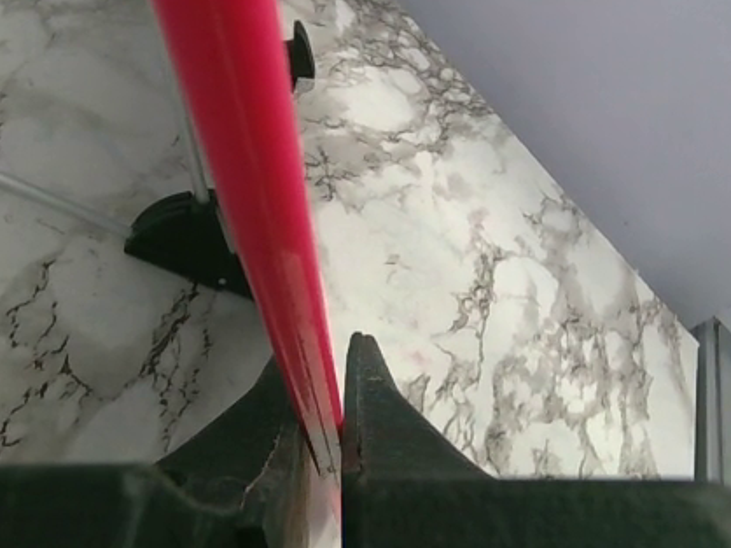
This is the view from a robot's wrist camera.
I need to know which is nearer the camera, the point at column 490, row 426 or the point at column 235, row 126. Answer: point at column 235, row 126
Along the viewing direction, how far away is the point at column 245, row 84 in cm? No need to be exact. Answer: 5
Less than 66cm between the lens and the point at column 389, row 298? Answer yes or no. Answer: Yes.
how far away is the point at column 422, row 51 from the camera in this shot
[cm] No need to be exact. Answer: 54
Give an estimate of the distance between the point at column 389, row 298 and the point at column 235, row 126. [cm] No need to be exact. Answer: 30
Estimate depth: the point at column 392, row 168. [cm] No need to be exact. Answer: 42
